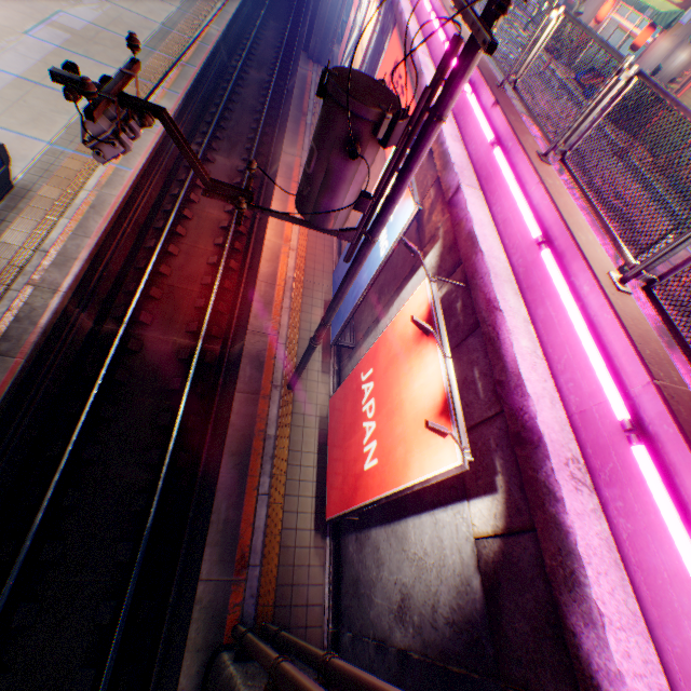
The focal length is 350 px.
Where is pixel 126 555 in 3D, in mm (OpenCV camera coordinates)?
(-4625, 4442, 7309)

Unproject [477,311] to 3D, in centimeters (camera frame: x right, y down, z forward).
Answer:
(169, -44, 443)

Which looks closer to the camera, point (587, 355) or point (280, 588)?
point (587, 355)

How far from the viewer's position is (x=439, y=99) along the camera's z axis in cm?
379

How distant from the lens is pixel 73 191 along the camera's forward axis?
10.4 metres

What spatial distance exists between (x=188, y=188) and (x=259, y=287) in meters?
6.25

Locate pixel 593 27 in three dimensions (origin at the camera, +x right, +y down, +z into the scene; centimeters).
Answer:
(1297, -1664, 1808)

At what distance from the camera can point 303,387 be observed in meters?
9.70

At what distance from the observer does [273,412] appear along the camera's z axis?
8984 mm

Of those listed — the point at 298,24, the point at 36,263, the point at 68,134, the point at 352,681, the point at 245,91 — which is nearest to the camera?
the point at 352,681

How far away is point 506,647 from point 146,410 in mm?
8975

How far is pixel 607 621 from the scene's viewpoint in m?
2.45

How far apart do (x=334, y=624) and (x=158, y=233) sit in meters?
12.7

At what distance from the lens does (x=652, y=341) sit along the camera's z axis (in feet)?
10.8

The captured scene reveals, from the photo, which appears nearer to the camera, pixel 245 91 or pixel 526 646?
pixel 526 646

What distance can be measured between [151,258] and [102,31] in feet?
41.1

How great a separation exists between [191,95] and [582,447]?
20508 millimetres

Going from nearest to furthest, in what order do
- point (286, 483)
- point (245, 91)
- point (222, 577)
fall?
point (222, 577) < point (286, 483) < point (245, 91)

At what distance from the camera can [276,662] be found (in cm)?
351

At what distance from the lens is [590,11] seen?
1814 cm

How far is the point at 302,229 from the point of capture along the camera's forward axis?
522 inches

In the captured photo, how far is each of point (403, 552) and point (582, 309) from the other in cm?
424

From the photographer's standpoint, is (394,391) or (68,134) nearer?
(394,391)
